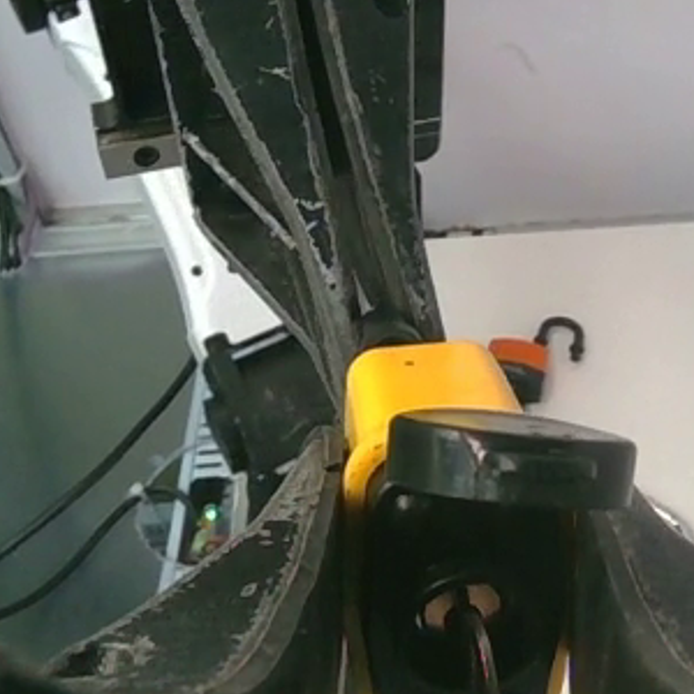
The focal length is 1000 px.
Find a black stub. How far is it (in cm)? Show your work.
Position in the image: (507, 459)
Edge pixels: (389, 445), (633, 472)
Span in pixels = sqrt((633 - 389)**2 + (472 - 445)**2) = 245 px
True span ~ 2.7 cm
Depth = focal length * true span / span in pixels = 1000 * 2.7 / 245 = 11.0 cm
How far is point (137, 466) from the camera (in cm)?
64.4
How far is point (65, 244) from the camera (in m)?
0.80
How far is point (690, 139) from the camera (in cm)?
82.2
